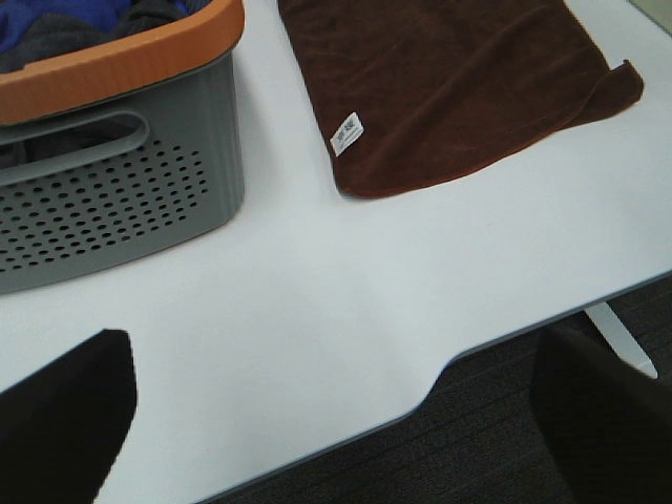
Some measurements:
### closer to the fingers: the towel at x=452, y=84 or the tag
Format: JSON
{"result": "tag"}

